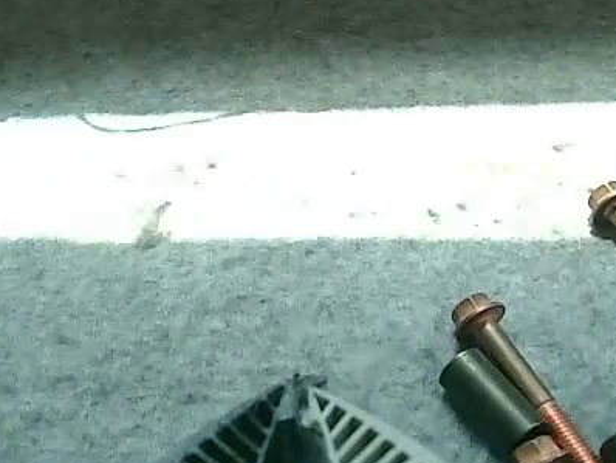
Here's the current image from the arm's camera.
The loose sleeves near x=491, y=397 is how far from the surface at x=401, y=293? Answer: ~6.1 cm
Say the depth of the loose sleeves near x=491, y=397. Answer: ~21.6 cm
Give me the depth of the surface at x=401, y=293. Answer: ~26.5 cm
